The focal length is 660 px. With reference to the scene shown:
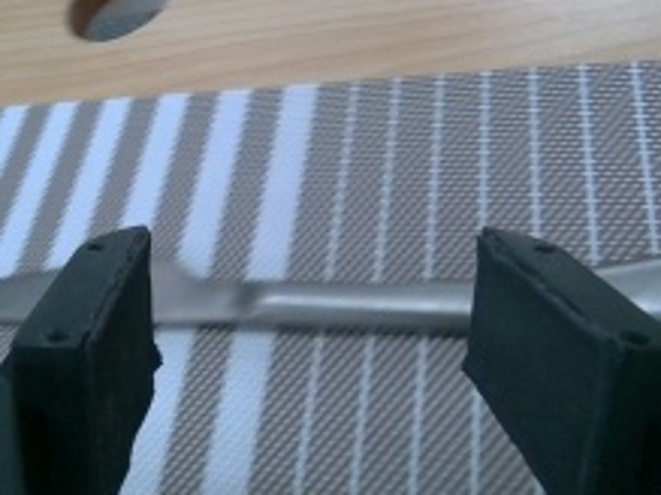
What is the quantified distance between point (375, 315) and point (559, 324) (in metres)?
0.09

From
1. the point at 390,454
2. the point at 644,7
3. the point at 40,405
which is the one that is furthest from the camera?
the point at 644,7

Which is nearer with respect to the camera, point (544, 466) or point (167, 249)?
point (544, 466)

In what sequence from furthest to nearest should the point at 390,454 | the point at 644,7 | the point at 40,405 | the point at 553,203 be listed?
the point at 644,7
the point at 553,203
the point at 390,454
the point at 40,405

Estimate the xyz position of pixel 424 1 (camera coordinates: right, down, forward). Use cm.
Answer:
(3.0, -7.9, 21.6)

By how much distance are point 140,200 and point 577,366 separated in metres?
0.15

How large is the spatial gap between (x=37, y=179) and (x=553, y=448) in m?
0.19

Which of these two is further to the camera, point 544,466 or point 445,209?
point 445,209

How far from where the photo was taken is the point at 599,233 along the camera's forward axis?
6.49 inches

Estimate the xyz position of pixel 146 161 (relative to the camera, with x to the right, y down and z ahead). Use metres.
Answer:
(-0.060, -0.028, 0.208)

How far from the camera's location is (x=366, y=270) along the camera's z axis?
0.17 meters

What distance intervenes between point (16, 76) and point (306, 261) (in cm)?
15.4

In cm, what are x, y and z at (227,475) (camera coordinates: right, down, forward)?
(-2.5, 5.4, 15.3)

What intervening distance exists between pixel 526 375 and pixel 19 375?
2.41 inches

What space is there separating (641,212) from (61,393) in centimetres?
14.3

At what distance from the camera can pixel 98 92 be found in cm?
23.0

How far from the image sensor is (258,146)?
20.1 centimetres

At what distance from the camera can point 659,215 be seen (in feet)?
0.54

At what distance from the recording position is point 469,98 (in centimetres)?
19.3

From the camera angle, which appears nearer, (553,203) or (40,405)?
(40,405)

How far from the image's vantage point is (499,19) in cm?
20.5

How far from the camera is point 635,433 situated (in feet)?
0.24

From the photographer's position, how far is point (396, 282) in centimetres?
16.6
